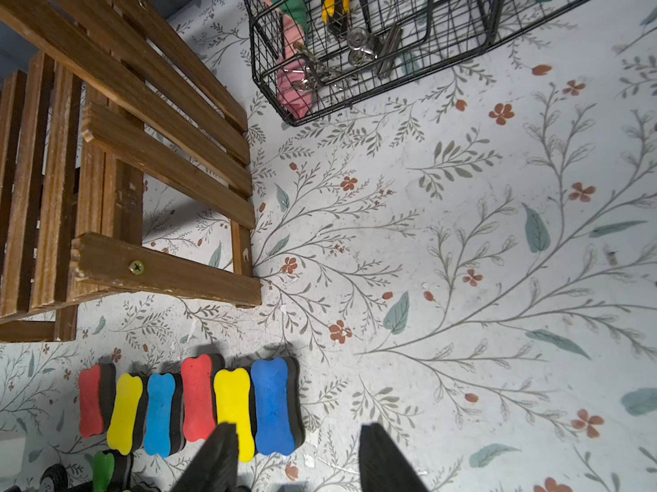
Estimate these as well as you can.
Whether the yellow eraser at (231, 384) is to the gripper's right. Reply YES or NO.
NO.
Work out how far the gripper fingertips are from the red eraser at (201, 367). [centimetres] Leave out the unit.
22.1
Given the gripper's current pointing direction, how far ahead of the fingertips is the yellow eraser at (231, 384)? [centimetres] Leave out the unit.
13.7
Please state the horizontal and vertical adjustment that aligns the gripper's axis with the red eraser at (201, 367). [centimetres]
left: 9.6 and down: 12.3
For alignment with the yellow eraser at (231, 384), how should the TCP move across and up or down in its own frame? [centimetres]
left: 6.4 and down: 12.4
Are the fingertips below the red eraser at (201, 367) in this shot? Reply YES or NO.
YES.
